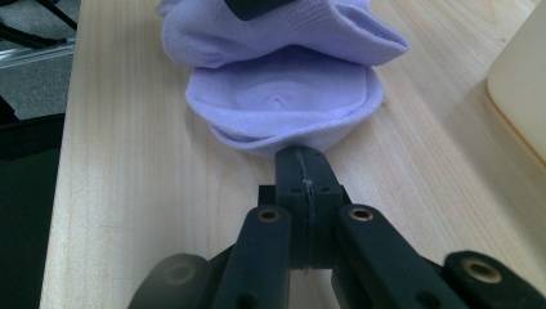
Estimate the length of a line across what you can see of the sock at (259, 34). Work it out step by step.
True size ≈ 8.8 cm
Edge pixels: (162, 34), (397, 34)
Size in the image = 397 − 162 = 235 px
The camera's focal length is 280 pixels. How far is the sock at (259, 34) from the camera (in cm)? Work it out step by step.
Depth = focal length × true size / size in the image = 280 × 8.8 / 235 = 10.5 cm
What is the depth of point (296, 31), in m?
0.104
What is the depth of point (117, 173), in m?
0.122
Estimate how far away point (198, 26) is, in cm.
10.3
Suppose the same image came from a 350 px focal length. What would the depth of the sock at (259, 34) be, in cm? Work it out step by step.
Depth = focal length × true size / size in the image = 350 × 8.8 / 235 = 13.1 cm
